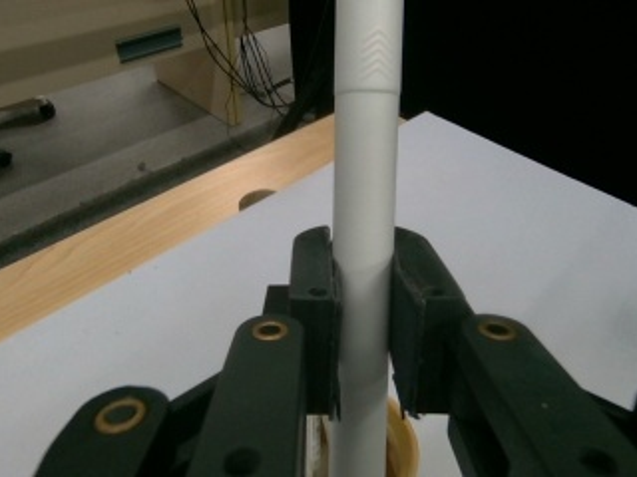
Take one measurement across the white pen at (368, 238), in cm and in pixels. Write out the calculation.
Actual size ≈ 1.3 cm
Edges: (333, 238), (392, 238)
Apparent size = 392 − 333 = 59 px
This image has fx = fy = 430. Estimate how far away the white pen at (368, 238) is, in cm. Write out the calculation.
Depth = focal length × actual size / apparent size = 430 × 1.3 / 59 = 9.5 cm
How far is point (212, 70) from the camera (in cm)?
161.6
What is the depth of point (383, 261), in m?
0.092
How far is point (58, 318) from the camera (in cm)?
31.0
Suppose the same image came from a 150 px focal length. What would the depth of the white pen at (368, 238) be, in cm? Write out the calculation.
Depth = focal length × actual size / apparent size = 150 × 1.3 / 59 = 3.3 cm
